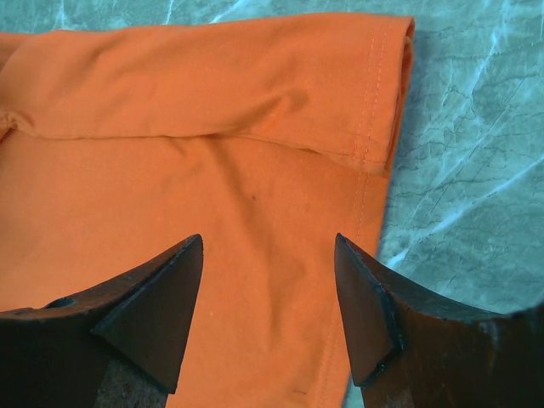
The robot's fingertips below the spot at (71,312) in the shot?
No
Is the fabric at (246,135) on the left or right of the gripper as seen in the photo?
Left
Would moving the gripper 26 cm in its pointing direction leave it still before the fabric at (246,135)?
No
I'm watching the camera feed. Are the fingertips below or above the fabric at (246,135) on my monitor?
Below
